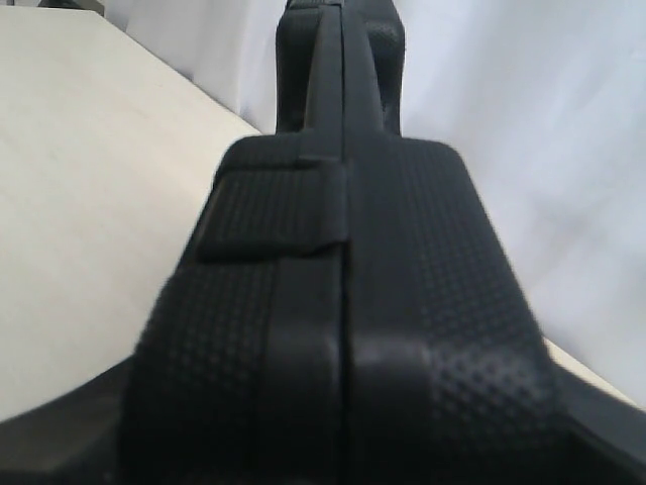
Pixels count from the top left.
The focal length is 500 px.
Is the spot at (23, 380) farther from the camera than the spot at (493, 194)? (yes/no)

No.

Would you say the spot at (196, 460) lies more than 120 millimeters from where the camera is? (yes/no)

No.

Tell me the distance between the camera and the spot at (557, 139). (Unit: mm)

450

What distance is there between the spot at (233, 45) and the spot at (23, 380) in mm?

452

